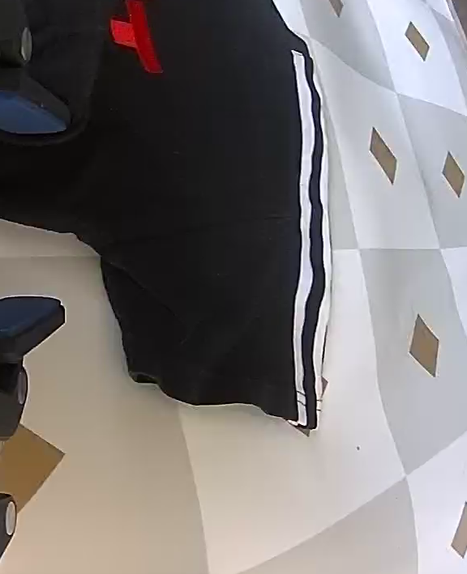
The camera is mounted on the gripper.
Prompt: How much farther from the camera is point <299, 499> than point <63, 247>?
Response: About 69mm further away.

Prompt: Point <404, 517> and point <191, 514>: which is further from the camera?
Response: It's point <404, 517>.

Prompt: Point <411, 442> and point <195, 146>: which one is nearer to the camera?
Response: Going with point <195, 146>.

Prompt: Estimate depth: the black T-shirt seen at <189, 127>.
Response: The black T-shirt seen at <189, 127> sits about 310mm away.

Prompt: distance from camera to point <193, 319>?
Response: Point <193, 319> sits about 286mm away.

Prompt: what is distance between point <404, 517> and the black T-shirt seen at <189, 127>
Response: Estimated: 300mm.

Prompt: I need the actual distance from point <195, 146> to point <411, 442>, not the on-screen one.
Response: Somewhere around 268mm.

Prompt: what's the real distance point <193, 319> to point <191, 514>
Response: Approximately 95mm.

